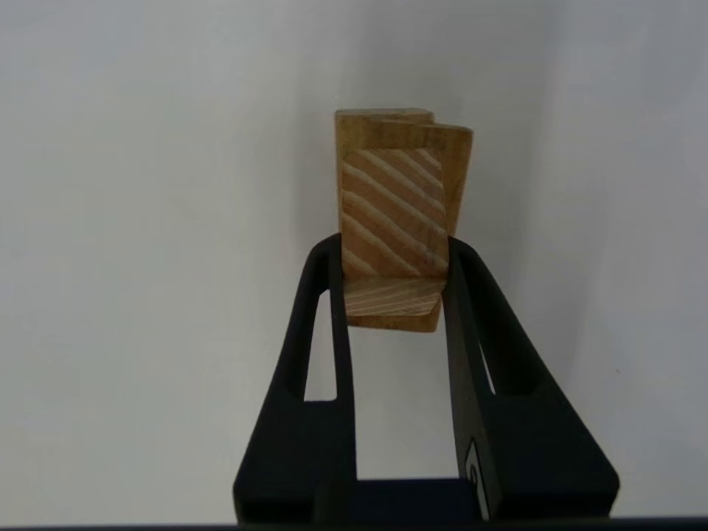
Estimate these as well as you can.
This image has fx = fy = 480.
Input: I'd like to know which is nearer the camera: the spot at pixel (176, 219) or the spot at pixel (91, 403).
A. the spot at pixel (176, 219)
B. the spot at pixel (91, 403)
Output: A. the spot at pixel (176, 219)
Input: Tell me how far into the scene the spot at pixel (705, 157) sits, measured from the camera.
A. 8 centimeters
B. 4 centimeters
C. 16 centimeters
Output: C. 16 centimeters
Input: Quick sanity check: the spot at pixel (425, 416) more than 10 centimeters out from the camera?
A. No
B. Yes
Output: B. Yes
